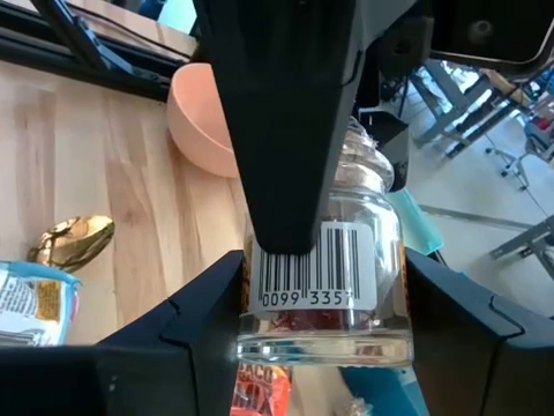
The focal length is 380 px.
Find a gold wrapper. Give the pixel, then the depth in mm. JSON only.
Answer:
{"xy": [74, 242], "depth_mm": 293}

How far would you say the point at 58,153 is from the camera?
359 mm

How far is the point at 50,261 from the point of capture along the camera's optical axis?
28.1cm

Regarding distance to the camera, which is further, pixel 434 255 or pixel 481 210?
pixel 481 210

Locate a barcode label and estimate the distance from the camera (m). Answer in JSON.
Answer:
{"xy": [309, 272], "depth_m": 0.079}

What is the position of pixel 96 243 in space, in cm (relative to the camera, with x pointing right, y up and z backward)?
(-14.1, -2.8, -29.9)

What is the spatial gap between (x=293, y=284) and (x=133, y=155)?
371mm

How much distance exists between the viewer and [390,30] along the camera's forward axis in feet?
0.44

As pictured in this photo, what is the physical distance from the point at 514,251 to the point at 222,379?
11.813 ft

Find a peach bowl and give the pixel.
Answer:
(201, 116)

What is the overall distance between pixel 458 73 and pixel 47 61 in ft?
11.82

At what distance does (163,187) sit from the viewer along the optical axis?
403 millimetres

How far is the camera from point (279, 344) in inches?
3.10

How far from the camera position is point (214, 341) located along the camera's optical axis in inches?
2.85

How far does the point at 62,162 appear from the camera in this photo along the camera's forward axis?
0.35m

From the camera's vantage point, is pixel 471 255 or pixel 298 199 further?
pixel 471 255

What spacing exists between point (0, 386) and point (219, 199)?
408 millimetres

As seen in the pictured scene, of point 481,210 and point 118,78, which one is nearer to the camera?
point 118,78

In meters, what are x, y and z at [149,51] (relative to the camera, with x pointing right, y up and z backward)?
(-0.167, 0.205, -0.496)

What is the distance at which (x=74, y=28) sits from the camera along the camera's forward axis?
0.38 m
